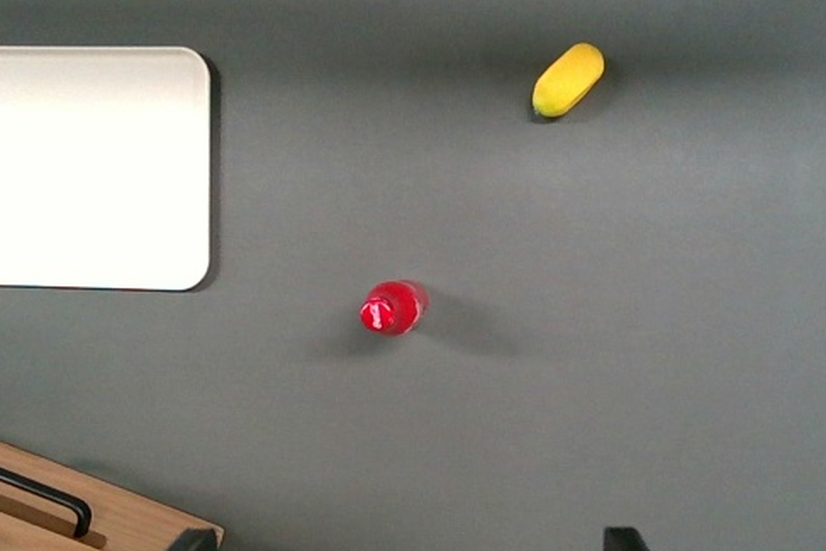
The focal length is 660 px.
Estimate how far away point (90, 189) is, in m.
0.737
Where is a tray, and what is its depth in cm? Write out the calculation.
Location: (55, 163)
Endpoints: (51, 285), (53, 47)
Span in the image = sqrt((53 - 51)^2 + (285 - 47)^2) = 238 px
Physical span ≈ 26.8 cm
Depth = focal length * physical span / span in the image = 660 * 26.8 / 238 = 74.3 cm
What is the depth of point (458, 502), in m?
0.737
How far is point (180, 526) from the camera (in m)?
0.717
